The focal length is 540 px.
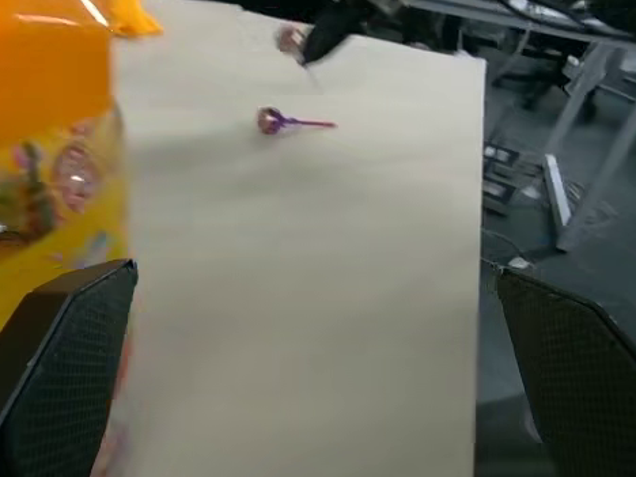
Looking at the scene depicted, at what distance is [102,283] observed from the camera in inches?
3.30

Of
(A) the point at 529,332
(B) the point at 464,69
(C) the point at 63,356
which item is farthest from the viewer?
(B) the point at 464,69

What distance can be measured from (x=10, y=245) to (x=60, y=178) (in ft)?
0.06

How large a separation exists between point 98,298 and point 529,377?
0.07 metres

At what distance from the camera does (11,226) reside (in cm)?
9.7

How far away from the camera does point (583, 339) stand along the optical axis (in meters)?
0.08

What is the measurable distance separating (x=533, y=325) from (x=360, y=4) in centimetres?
38.2

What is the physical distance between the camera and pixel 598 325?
7.4cm

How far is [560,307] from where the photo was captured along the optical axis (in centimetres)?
8.3

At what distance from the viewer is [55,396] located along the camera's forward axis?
2.52 inches

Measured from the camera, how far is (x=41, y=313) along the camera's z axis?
0.07 meters

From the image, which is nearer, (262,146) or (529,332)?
(529,332)

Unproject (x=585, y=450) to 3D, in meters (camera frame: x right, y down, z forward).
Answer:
(0.037, 0.029, 0.075)

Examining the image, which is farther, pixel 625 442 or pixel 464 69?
pixel 464 69

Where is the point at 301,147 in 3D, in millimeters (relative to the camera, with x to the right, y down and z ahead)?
(-18, -91, 536)

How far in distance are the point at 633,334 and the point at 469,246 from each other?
38.9 centimetres

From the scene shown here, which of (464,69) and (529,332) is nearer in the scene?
(529,332)

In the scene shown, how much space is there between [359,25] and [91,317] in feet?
1.34

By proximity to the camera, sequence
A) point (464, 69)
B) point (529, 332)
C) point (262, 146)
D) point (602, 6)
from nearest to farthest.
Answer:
1. point (529, 332)
2. point (602, 6)
3. point (262, 146)
4. point (464, 69)

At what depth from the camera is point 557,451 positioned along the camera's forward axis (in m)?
0.08

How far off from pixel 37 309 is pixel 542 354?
0.08 metres

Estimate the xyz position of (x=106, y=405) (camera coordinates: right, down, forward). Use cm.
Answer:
(-3.4, 2.7, 8.2)

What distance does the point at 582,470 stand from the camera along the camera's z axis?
0.08 meters
